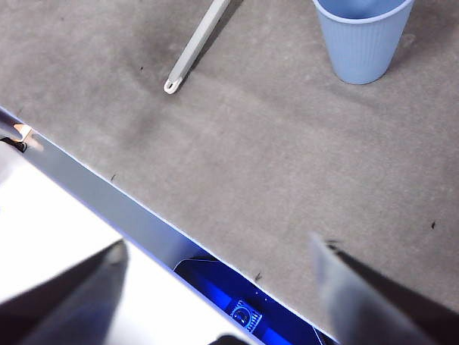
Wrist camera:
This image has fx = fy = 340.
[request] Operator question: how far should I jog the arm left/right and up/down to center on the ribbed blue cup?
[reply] Right 11.2 cm, then up 8.6 cm
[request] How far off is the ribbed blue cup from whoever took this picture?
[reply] Around 27.7 cm
